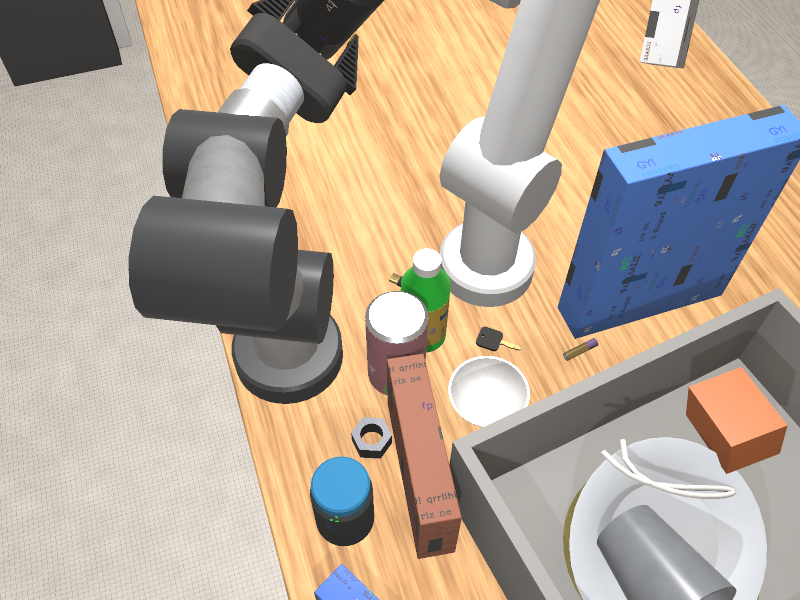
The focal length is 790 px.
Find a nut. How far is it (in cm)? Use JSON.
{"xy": [371, 427], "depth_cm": 87.3}
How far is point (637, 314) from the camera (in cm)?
95.7
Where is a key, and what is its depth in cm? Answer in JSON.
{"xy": [493, 340], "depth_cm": 94.8}
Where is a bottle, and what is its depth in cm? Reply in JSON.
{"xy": [430, 293], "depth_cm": 85.5}
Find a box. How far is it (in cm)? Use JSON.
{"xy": [422, 457], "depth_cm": 75.8}
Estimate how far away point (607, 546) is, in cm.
70.4
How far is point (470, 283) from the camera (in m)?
0.96
